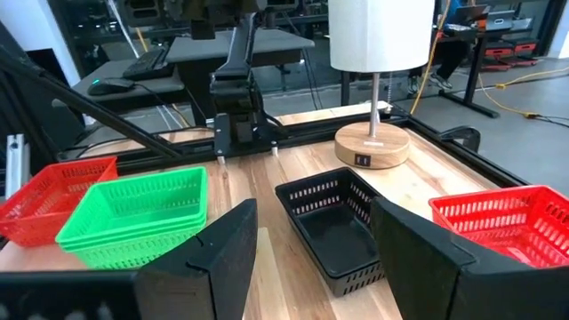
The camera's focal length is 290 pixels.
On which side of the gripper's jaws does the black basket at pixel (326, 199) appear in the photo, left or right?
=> right
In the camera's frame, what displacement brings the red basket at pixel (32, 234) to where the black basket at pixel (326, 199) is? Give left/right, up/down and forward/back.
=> 38.7 cm to the right / 4.1 cm up / 3.3 cm forward
